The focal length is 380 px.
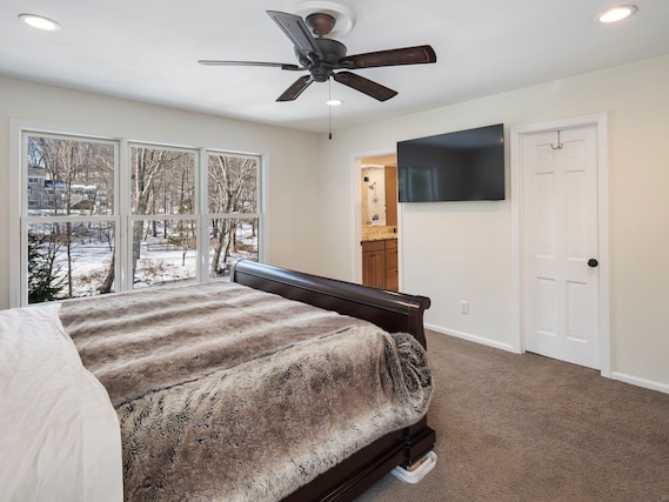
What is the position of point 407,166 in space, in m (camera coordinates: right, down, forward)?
(0.81, -0.94, 4.21)

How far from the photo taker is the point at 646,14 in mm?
2069

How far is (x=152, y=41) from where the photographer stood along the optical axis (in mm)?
2474

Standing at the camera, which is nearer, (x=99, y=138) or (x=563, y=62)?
(x=563, y=62)

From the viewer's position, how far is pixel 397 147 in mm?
4285

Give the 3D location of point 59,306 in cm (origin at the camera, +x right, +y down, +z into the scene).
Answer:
(-173, 35, 246)

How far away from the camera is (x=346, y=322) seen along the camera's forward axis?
2030 millimetres

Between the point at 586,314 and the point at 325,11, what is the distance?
9.92 feet

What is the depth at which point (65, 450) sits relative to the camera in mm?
1032

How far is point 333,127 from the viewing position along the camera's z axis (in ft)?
16.1

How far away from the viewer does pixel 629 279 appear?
282 cm

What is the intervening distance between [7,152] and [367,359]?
333cm

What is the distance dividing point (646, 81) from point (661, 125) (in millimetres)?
343

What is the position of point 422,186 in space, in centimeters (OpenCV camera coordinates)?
(96, -70, 408)

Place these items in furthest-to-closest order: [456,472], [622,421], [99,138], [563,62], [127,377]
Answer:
[99,138]
[563,62]
[622,421]
[456,472]
[127,377]

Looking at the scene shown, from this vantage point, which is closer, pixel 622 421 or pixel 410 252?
pixel 622 421

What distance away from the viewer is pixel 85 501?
3.32 ft

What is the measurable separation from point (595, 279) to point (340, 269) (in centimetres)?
293

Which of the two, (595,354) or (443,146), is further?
(443,146)

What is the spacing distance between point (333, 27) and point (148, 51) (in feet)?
4.35

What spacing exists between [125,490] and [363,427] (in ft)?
3.10

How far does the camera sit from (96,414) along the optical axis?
1.15 m

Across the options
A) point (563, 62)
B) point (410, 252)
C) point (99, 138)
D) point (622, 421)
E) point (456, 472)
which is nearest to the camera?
point (456, 472)
